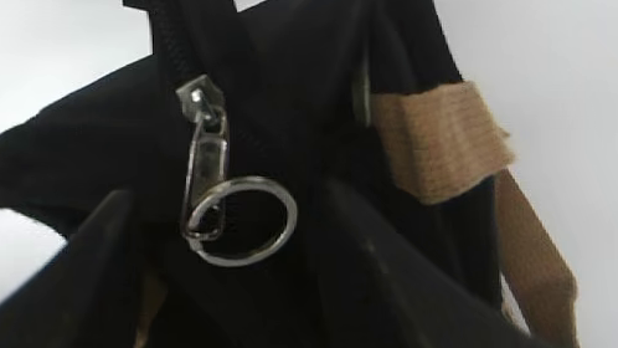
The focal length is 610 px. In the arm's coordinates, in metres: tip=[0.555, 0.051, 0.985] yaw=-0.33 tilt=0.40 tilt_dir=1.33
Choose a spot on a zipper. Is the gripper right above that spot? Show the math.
Zipper: at (212, 178)
Spot straight below the gripper: (236, 216)
Offset right in the image ≈ -0.005 m
Offset up in the image ≈ 0.010 m
Image right, in the arm's axes = (cos(yaw), sin(yaw)) = (cos(-0.33), sin(-0.33)) = (0.946, -0.324)
Image up, in the arm's axes = (-sin(yaw), cos(yaw)) = (0.324, 0.946)
Move = offset right · image right + offset up · image up = -0.005 · (0.946, -0.324) + 0.010 · (0.324, 0.946) = (-0.001, 0.011) m
New position = tip + move = (0.555, 0.051) + (-0.001, 0.011) = (0.554, 0.062) m
Length of the move = √((-0.001)² + 0.011²) = 0.011 m
Lined up (within 0.02 m)? 0.011 < 0.02, so yes
